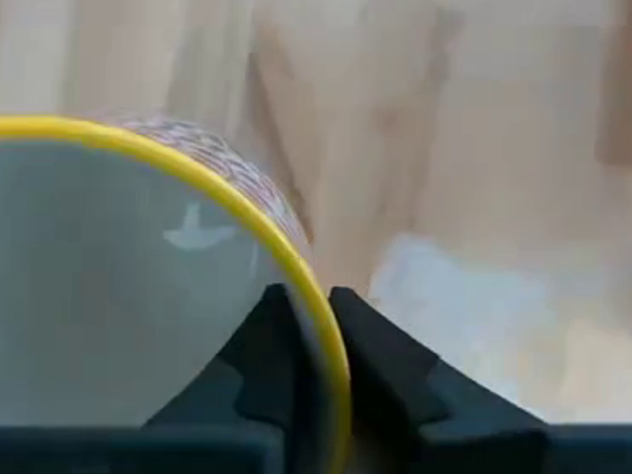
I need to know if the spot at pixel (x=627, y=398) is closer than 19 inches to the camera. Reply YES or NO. YES
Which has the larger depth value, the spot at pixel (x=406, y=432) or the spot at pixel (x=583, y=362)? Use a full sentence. Between the spot at pixel (x=406, y=432) and the spot at pixel (x=583, y=362), the one lying at greater depth is the spot at pixel (x=583, y=362).
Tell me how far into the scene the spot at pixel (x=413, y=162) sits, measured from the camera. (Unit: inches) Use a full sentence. The spot at pixel (x=413, y=162) appears at a camera distance of 11.1 inches.
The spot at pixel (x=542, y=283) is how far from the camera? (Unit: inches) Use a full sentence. The spot at pixel (x=542, y=283) is at a depth of 11.4 inches.
